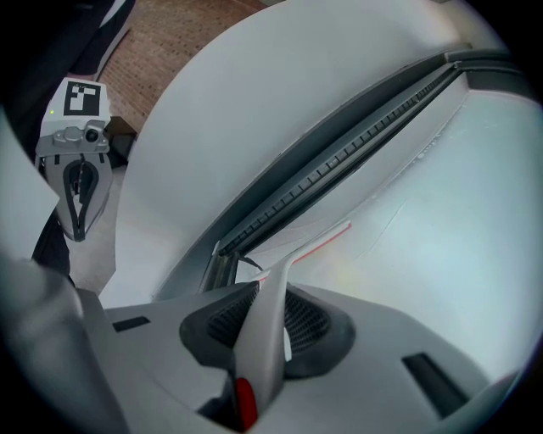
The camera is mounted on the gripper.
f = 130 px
Q: What depth does the camera see the surface at (307, 109) at? Answer in a sentence.
A: It's roughly 17.6 cm from the lens.
Q: Ranking the surface at (226, 204) and the surface at (334, 116) by distance from the camera, which comes out farther? Tell me briefly.
A: Probably the surface at (226, 204).
Q: Judge whether the surface at (371, 225) lies more than 7 cm away from the camera.
A: Yes
